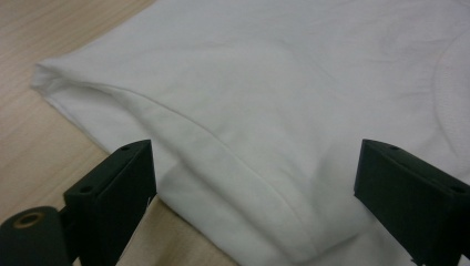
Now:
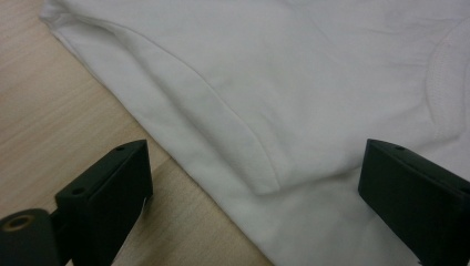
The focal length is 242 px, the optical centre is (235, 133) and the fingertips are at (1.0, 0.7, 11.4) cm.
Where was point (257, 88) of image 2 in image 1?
[271, 138]
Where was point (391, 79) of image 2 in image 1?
[401, 111]
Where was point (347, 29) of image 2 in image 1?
[347, 62]
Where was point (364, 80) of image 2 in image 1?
[374, 115]
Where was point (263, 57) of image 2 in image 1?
[270, 104]
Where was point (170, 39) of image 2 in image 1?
[172, 96]
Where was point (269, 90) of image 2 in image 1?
[283, 139]
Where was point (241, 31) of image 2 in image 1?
[243, 79]
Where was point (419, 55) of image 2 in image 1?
[422, 82]
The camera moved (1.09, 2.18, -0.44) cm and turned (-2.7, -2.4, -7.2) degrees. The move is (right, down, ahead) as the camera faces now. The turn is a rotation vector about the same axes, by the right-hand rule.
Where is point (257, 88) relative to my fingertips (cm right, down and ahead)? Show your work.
In image 1: (271, 138)
Lens distortion: small
With the camera's turn undone = (271, 138) rotated by (2.7, 2.4, 7.2) degrees = (281, 132)
Parallax in y = 132 − 88 = 44 px
Pixels from centre = 132 − 133 = -1 px
Depth = (focal length × move down − pixels from centre × move ahead) / parallax = (242 × 2.18 − (-1) × (-0.44)) / 44 = (527.56 − 0.44) / 44 = 527.12 / 44 = 12.0 cm
Right of the camera = (x − centre x) × depth / focal length = (257 − 235) × 12.0 / 242 = 1.1 cm
Down from the camera = (y − centre y) × depth / focal length = (88 − 133) × 12.0 / 242 = -2.2 cm
Offset = (right, down, depth) − fingertips = (1.1, -2.2, 12.0) − (1.0, 0.7, 11.4) = (0.1, -2.9, 0.6) cm
Would the fingertips close on that exact spot? no
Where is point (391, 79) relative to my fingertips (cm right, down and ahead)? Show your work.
In image 1: (401, 111)
Lens distortion: small
With the camera's turn undone = (401, 111) rotated by (2.7, 2.4, 7.2) degrees = (419, 121)
Parallax in y = 121 − 79 = 42 px
Pixels from centre = 121 − 133 = -12 px
Depth = (focal length × move down − pixels from centre × move ahead) / parallax = (242 × 2.18 − (-12) × (-0.44)) / 42 = (527.56 − 5.28) / 42 = 522.28 / 42 = 12.4 cm
Right of the camera = (x − centre x) × depth / focal length = (391 − 235) × 12.4 / 242 = 8.0 cm
Down from the camera = (y − centre y) × depth / focal length = (79 − 133) × 12.4 / 242 = -2.8 cm
Offset = (right, down, depth) − fingertips = (8.0, -2.8, 12.4) − (1.0, 0.7, 11.4) = (7.0, -3.5, 1.0) cm
Would the fingertips close on that exact spot? no
